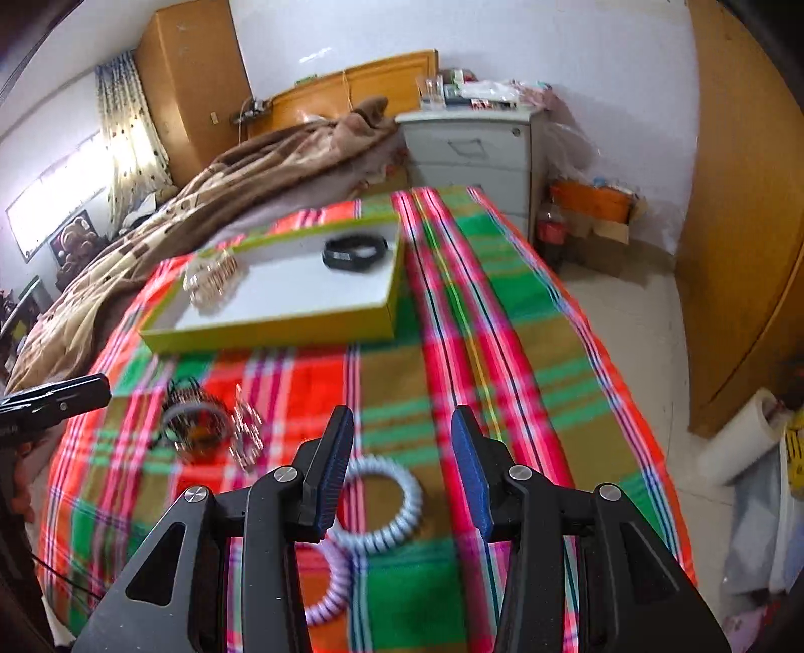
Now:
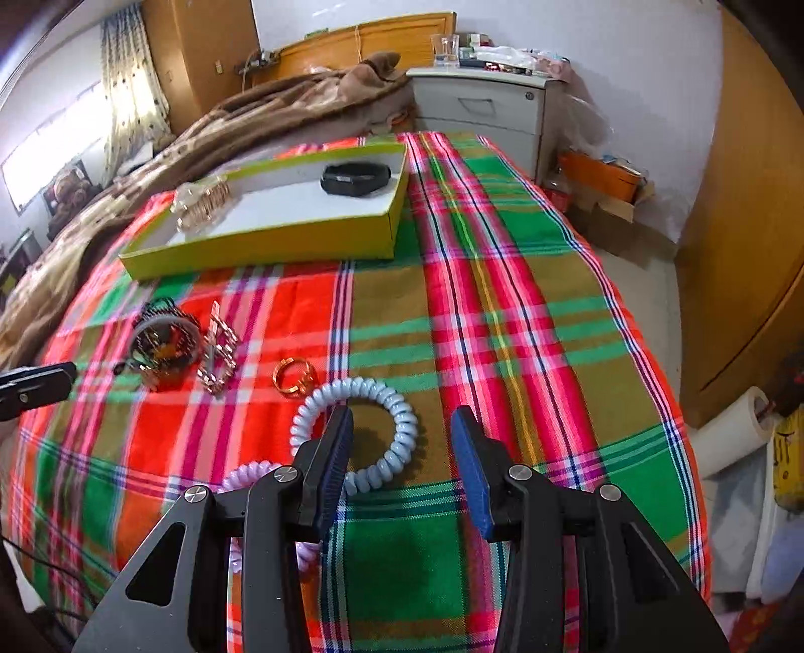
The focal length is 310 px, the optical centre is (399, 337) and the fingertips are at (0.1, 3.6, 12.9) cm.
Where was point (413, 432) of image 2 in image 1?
[419, 501]
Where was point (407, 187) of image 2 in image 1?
[404, 258]
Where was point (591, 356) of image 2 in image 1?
[575, 418]
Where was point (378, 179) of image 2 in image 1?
[375, 252]
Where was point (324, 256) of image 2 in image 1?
[332, 339]
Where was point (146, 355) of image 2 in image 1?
[178, 433]
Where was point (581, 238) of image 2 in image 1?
[569, 296]
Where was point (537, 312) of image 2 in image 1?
[525, 382]
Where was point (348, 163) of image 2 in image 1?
[346, 236]
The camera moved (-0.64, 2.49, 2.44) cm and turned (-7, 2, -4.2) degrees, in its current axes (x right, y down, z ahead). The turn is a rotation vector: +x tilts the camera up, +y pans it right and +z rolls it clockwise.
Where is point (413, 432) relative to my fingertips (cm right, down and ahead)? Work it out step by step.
Same point in image 1: (419, 501)
Lens distortion: too large to triangulate
Depth ≈ 12.1 cm
Right of the camera = (x − centre x) × depth / focal length = (413 − 399) × 12.1 / 310 = 0.5 cm
Down from the camera = (y − centre y) × depth / focal length = (432 − 337) × 12.1 / 310 = 3.7 cm
Offset = (right, down, depth) − fingertips = (0.5, 3.7, 12.1) − (0.1, 3.6, 12.9) = (0.4, 0.1, -0.8) cm
Is that point where the fingertips would close? yes
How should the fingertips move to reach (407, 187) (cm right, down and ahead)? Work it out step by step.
Same point in image 1: (404, 258)
Lens distortion: too large to triangulate
Depth ≈ 25.5 cm
Right of the camera ≈ 0.7 cm
Down from the camera ≈ -13.5 cm
Offset = (right, down, depth) − fingertips = (0.7, -13.5, 25.5) − (0.1, 3.6, 12.9) = (0.6, -17.1, 12.6) cm
Is that point where the fingertips would close? no
